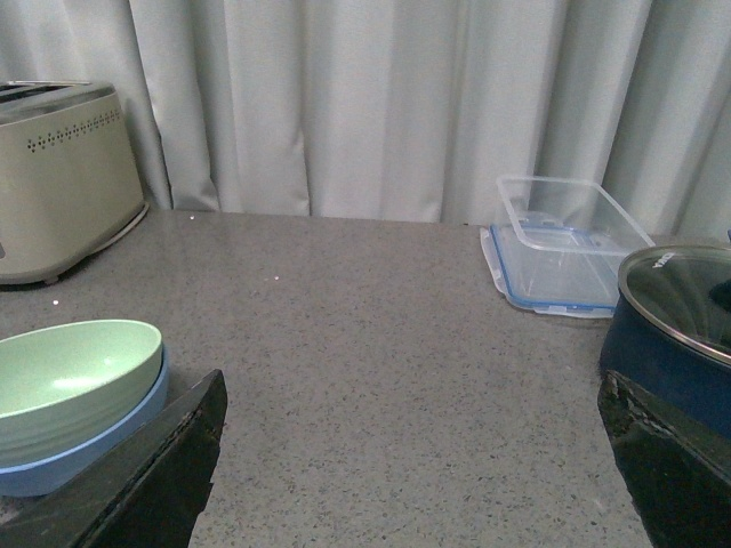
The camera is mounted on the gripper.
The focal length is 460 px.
Going 9 centimetres along the direction the fingers point: short of the green bowl at [69, 370] still? Return a boolean. -> true
How big is the gap between the gripper tips and the blue bowl at [80, 451]? No need to be exact. Spell it out. -> twenty-four centimetres
The green bowl at [69, 370] is on the left or the right of the end effector? -> left
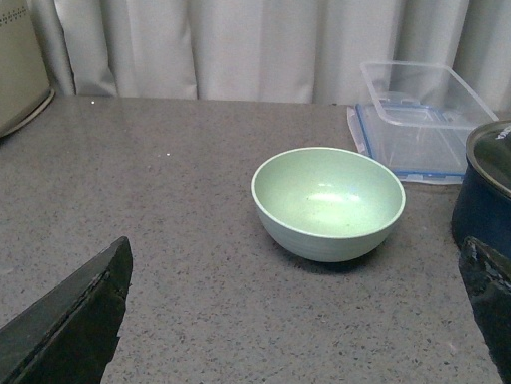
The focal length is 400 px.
Going 10 centimetres along the direction the fingers point: short of the green bowl at [327, 203] still? Return a boolean. -> true
The green bowl at [327, 203] is on the left or the right of the end effector? -> right
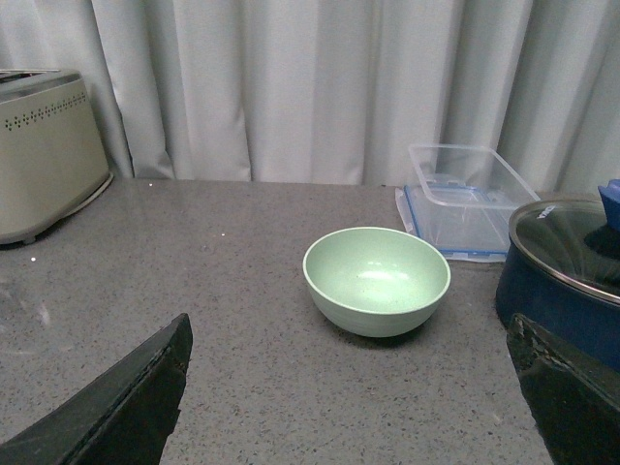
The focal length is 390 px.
Going 36 centimetres along the direction the fingers point: short of the green bowl at [377, 280] still? Return a boolean. -> false
The green bowl at [377, 280] is on the left or the right of the end effector? -> right
